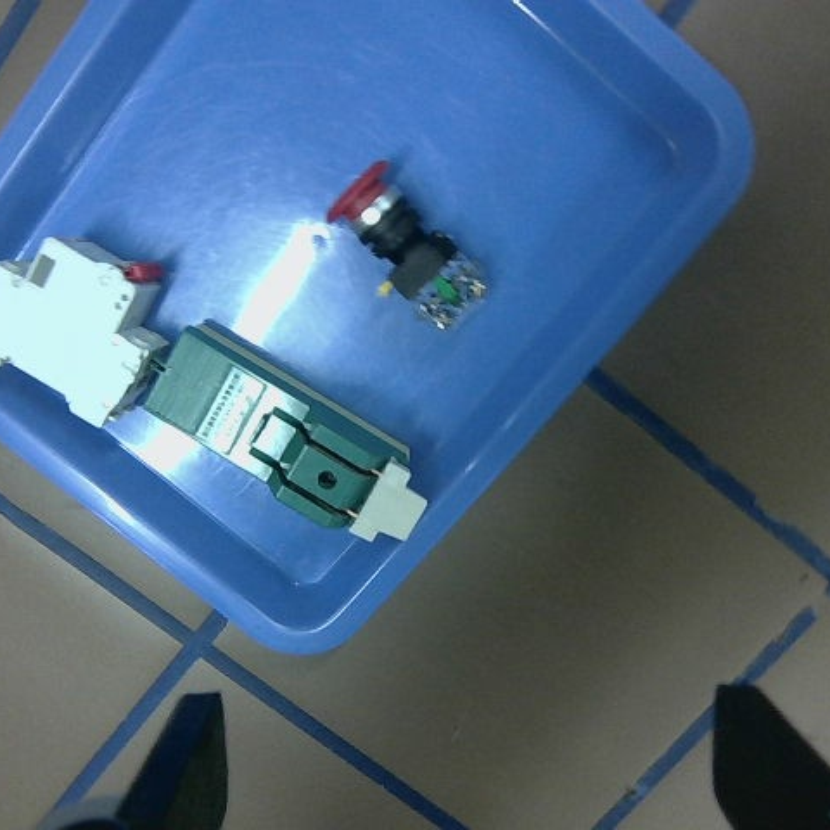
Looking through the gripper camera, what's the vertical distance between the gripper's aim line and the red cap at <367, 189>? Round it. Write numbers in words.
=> Thirteen centimetres up
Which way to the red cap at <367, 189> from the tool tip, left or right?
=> Left
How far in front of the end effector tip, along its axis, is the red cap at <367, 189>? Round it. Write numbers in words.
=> Nineteen centimetres
